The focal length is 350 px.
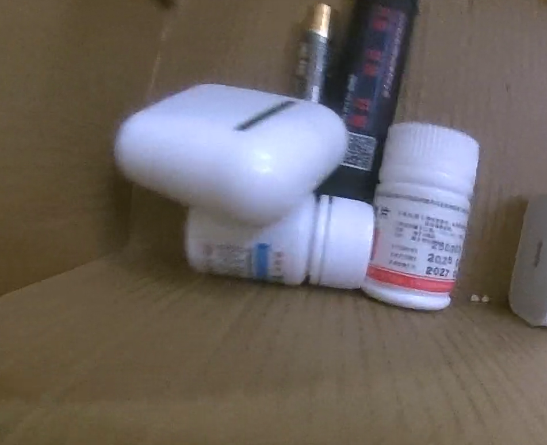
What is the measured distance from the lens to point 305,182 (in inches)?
2.90

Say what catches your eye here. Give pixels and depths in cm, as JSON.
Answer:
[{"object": "cardboard box", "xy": [49, 187], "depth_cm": 7.7}]

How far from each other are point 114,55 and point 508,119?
0.122m

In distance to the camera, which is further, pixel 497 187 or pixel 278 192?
pixel 497 187

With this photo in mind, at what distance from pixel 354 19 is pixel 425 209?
6.6 centimetres

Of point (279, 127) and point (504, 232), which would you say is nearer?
point (279, 127)

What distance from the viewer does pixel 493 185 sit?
0.094 meters

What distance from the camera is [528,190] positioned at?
0.301 ft

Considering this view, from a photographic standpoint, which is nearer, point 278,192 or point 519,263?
point 278,192

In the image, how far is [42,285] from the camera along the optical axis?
7.4cm

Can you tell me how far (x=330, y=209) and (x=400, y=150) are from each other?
23 mm

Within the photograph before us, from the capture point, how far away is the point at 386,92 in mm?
91

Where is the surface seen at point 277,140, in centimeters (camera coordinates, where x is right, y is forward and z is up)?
(0.0, 7.0, 1.6)

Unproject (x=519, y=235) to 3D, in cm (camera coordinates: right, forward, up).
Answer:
(7.7, 9.2, -0.1)

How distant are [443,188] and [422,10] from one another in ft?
0.224

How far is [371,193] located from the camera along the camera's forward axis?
0.300ft

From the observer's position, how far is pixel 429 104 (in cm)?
9.8

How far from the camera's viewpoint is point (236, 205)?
0.069 m
